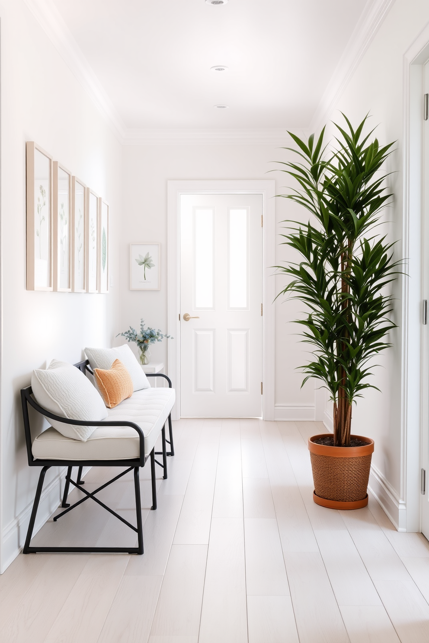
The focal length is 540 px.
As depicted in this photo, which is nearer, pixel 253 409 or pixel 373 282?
pixel 373 282

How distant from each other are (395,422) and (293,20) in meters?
2.24

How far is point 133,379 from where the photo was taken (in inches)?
142

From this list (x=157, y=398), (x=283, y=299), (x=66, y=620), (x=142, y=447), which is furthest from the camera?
(x=283, y=299)

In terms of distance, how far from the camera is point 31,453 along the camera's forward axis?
242cm

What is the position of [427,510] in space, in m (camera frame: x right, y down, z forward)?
(0.98, 0.87, 2.48)

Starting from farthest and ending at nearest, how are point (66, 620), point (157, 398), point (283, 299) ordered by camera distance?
point (283, 299) > point (157, 398) > point (66, 620)

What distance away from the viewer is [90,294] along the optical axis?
3.79 meters

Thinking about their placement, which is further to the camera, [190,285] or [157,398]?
[190,285]

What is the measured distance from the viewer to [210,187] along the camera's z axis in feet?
16.3

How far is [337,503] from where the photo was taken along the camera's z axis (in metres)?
2.87

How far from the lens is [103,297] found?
4.27 meters

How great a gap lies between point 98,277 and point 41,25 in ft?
5.57

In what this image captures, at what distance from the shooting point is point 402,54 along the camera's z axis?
2.55 meters

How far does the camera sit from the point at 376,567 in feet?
7.36

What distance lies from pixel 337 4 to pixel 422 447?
2.29 meters

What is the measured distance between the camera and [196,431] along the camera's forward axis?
463 centimetres

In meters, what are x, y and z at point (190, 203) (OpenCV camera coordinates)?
(-0.23, -1.12, 5.11)

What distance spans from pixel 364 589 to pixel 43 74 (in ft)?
9.31

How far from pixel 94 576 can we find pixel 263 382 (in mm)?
3082

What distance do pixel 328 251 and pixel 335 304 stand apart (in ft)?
1.00

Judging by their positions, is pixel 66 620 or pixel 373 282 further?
pixel 373 282

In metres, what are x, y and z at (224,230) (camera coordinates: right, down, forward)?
(0.10, -0.87, 5.12)
